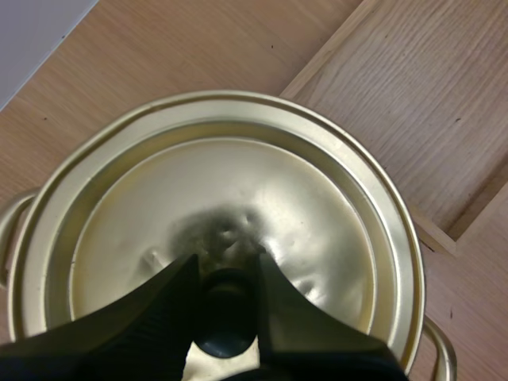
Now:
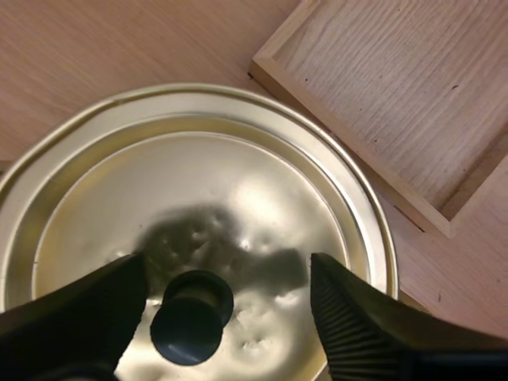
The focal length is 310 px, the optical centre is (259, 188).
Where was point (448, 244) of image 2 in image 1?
[458, 264]
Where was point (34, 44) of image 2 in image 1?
[98, 90]
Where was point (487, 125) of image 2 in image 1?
[490, 153]
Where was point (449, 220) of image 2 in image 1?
[455, 240]
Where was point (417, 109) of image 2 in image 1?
[423, 139]
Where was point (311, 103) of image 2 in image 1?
hidden
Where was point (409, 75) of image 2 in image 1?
[415, 109]
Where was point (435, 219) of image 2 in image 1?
[441, 239]
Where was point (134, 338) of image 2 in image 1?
hidden
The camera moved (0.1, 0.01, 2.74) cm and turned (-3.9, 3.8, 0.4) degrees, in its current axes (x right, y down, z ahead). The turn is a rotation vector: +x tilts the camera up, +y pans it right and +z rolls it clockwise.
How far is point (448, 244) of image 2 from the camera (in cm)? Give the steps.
In image 1: (458, 264)
Lens distortion: small
Without the rotation = (458, 264) rotated by (3.9, -3.8, -0.4) degrees = (428, 238)
Shift in x = 428 - 448 = -20 px
Pixels from centre = 428 - 259 = 169 px
Depth = (focal length × move right - pixels from centre × move ahead) / shift = (310 × 0.1 - 169 × 2.74) / (-20) = (31 - 463.06) / (-20) = -432.06 / (-20) = 21.6 cm
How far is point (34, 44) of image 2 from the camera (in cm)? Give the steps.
In image 1: (98, 90)
Lens distortion: small
Without the rotation = (98, 90) rotated by (3.9, -3.8, -0.4) degrees = (66, 63)
Shift in x = 66 - 34 = 32 px
Pixels from centre = 66 - 259 = -193 px
Depth = (focal length × move right - pixels from centre × move ahead) / shift = (310 × 0.1 - (-193) × 2.74) / 32 = (31 - (-528.82)) / 32 = 559.82 / 32 = 17.5 cm
